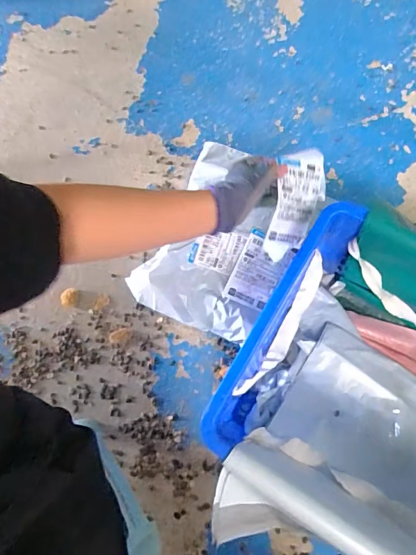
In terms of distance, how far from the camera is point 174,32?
3.253ft

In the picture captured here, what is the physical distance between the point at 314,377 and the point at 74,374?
0.431 meters

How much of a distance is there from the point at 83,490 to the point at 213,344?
0.408 metres

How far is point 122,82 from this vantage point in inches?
38.09

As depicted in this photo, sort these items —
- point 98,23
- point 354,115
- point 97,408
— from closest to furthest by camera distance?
point 97,408, point 354,115, point 98,23

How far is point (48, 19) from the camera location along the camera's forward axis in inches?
43.89

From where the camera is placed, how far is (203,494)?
2.275 ft

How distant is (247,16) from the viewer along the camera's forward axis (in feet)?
3.200

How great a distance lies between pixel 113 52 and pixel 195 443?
94.4cm

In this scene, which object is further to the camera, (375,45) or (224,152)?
(375,45)

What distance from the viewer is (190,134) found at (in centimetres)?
90.5

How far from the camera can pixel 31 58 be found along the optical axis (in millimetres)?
1024

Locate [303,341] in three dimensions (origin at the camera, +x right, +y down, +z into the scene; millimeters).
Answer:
(162, 103, 664)

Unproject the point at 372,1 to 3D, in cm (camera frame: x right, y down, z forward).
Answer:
(42.5, -71.3, 94.1)

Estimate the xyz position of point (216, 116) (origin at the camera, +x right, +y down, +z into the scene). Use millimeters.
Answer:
(21, -377, 906)

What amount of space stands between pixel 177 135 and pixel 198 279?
382mm

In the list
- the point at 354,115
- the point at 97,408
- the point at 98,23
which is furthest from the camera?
the point at 98,23

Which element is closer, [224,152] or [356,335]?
[356,335]

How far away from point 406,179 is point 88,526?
0.800 m

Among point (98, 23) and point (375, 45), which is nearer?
point (375, 45)

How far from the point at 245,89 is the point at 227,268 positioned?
468 mm

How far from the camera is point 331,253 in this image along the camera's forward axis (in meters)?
0.666

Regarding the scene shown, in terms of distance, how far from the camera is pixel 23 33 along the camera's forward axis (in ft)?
3.478
